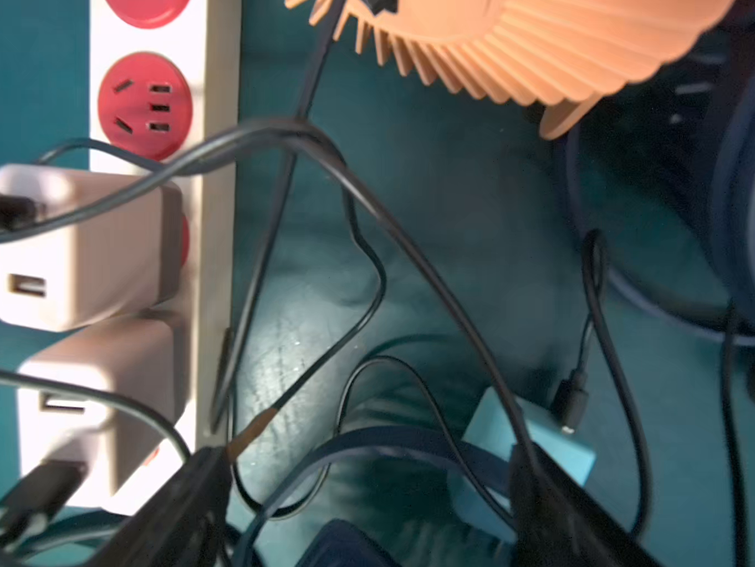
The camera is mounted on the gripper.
In this image, the white power strip sits on the gripper's left.
In the wrist view, the vertical jog that puts the tool tip in line with the white power strip is 9.6cm up.
The white power strip has a depth from the camera of 13.7cm.
